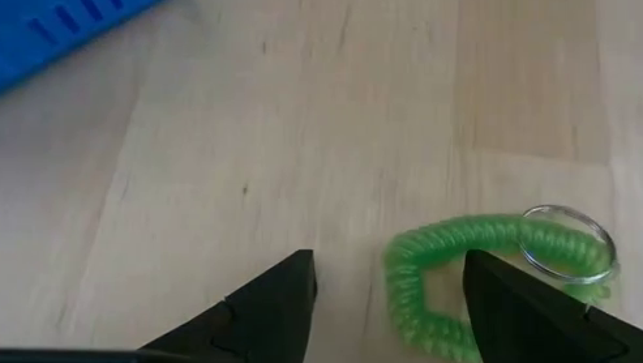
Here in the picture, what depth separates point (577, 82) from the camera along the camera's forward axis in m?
0.135

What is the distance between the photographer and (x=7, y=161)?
0.126 metres

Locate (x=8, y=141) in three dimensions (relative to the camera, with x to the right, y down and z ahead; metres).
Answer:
(-0.092, -0.012, 0.128)

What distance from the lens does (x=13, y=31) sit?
0.116 meters

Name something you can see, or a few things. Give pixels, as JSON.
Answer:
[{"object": "metal ring", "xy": [569, 242]}]

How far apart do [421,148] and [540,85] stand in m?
0.046

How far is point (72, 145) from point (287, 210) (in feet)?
0.221

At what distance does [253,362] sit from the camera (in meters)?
0.064

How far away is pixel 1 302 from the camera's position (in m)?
0.113

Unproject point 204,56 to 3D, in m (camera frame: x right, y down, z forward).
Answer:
(-0.037, -0.040, 0.138)

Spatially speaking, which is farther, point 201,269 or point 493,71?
point 493,71

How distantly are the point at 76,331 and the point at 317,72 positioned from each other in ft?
0.327

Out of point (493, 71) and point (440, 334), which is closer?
point (440, 334)

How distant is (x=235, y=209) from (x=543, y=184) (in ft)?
0.298

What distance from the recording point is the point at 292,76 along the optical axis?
0.445 ft

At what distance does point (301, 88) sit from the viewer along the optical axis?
0.134 metres

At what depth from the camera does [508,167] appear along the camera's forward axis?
0.125 m

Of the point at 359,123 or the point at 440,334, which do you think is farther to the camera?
the point at 359,123
